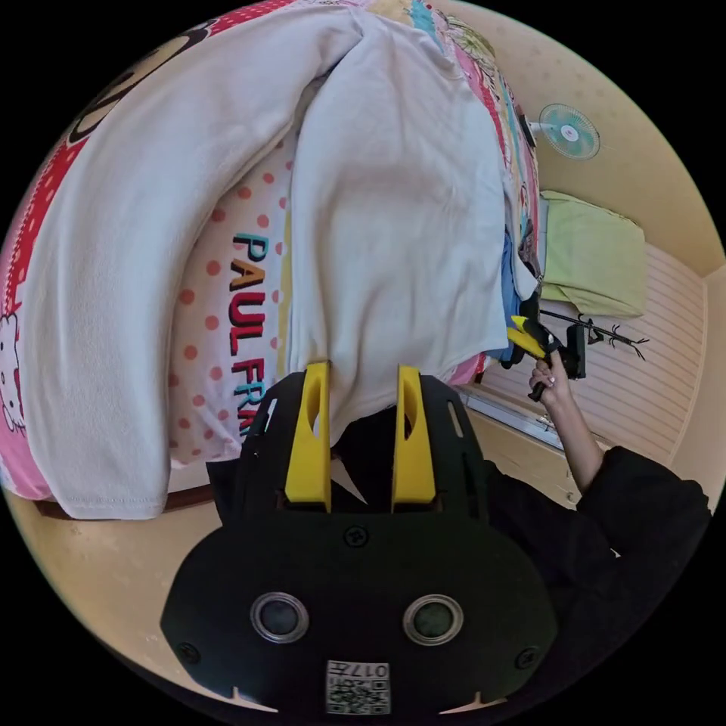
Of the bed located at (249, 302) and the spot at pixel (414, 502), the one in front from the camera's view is the spot at pixel (414, 502).
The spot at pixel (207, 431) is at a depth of 109 millimetres.
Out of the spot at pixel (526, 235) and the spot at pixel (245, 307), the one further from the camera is the spot at pixel (526, 235).
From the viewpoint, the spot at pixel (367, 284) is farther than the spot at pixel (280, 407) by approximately 61 millimetres.
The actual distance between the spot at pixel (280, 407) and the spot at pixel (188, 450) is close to 86 millimetres.
